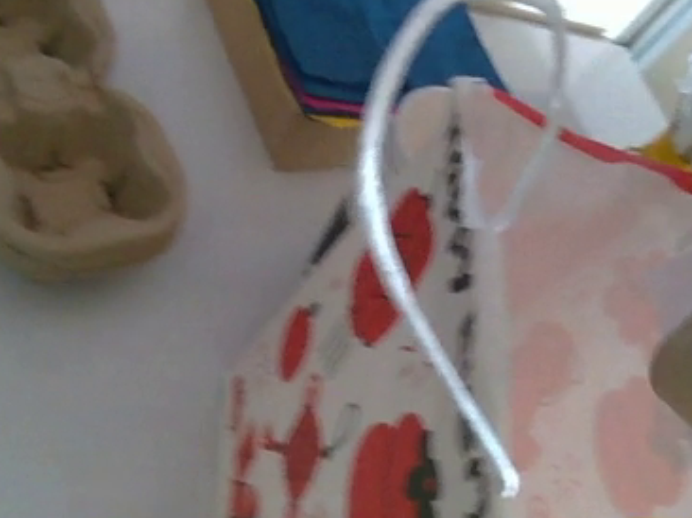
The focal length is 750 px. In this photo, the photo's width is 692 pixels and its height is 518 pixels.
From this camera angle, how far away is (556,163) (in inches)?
10.30

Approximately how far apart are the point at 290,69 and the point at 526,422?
11.59 inches

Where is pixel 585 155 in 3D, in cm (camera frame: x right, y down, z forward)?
(8.5, -3.7, 26.3)

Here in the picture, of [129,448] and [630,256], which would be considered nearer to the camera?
[630,256]

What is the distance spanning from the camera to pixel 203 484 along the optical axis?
397mm

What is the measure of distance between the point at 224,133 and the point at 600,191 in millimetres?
325

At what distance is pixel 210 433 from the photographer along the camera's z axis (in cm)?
41.3

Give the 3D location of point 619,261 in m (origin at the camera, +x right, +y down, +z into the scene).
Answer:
(0.109, 0.001, 0.293)

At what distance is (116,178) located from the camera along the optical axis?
1.403ft

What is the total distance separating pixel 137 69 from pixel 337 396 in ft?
1.124

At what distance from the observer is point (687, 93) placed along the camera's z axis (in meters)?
0.519

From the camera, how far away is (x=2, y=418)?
1.216ft

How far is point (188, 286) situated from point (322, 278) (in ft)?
0.513

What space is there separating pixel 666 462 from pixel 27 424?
0.299 meters

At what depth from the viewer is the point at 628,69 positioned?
883 mm

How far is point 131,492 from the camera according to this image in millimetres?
378

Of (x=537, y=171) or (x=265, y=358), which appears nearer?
(x=537, y=171)

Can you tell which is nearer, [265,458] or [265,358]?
[265,458]

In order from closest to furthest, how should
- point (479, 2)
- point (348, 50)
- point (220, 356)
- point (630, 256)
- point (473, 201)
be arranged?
point (473, 201) → point (630, 256) → point (220, 356) → point (348, 50) → point (479, 2)

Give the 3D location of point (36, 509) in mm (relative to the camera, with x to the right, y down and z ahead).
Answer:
(-149, 120, 355)

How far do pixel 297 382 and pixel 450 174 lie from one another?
0.133 meters

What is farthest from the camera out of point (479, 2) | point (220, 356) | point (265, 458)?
point (479, 2)

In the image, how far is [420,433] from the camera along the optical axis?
0.216 meters
